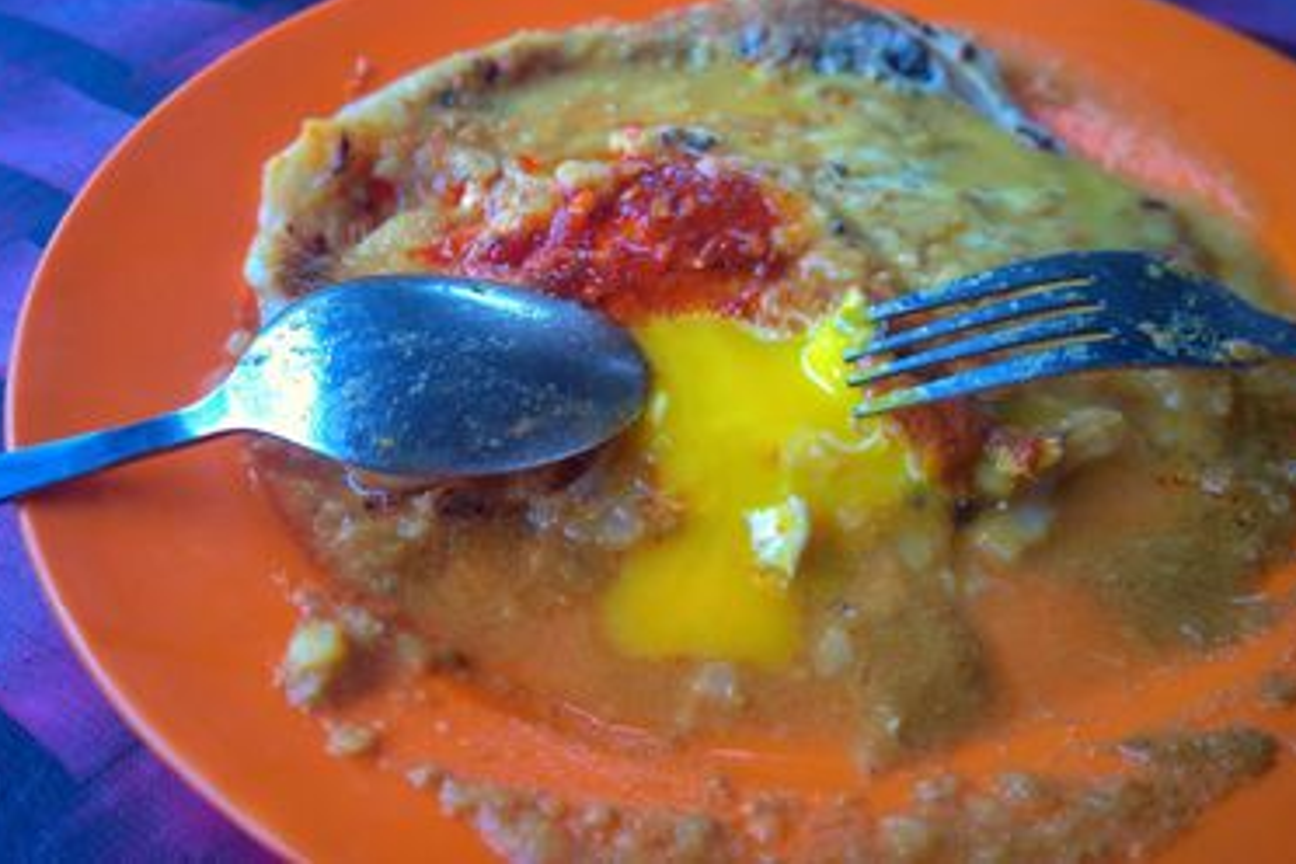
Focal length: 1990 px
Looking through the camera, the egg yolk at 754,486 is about 12 inches away.
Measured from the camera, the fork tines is 12 inches away.
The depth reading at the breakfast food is 12 inches.
